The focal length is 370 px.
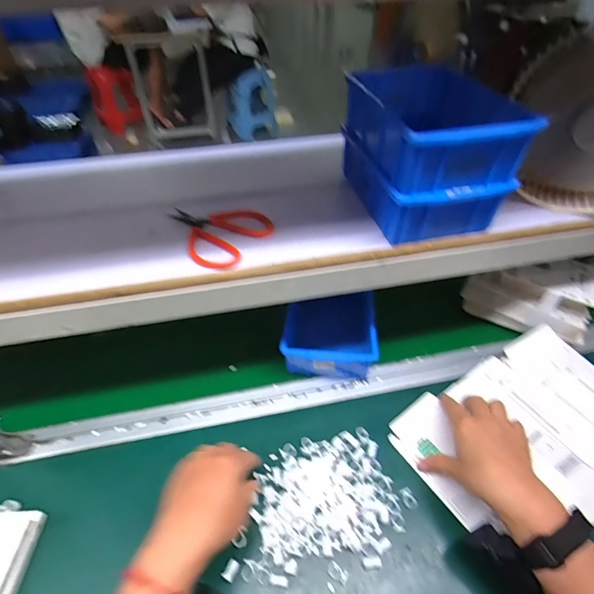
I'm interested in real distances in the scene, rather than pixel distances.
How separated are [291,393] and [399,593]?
0.254 meters

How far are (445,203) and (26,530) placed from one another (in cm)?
55.5

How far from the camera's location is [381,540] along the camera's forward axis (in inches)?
15.85

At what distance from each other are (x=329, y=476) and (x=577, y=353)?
396 millimetres

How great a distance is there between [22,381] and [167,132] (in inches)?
97.95

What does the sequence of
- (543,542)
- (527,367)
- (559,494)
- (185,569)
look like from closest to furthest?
(185,569) < (543,542) < (559,494) < (527,367)

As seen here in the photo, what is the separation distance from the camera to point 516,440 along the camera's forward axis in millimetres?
399

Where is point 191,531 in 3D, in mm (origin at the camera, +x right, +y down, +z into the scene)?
(-87, 193, 307)

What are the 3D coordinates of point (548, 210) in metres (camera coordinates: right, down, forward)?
(0.309, -0.106, 0.457)

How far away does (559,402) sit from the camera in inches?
18.69

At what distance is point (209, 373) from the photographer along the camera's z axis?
649mm

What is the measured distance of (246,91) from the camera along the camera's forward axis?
2600mm

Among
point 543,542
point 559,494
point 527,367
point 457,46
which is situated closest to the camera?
point 543,542

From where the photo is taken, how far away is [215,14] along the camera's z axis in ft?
7.235

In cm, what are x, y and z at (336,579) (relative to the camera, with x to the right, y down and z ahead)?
(4.0, 28.8, 37.9)

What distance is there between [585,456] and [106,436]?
0.589 m

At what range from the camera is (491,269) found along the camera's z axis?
528mm

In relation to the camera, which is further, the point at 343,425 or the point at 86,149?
the point at 86,149

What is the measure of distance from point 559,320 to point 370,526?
40.8 cm

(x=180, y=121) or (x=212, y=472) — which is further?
(x=180, y=121)

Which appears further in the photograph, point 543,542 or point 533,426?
point 533,426

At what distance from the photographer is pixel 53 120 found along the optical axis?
7.504ft

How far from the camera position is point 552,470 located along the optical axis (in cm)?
43.6
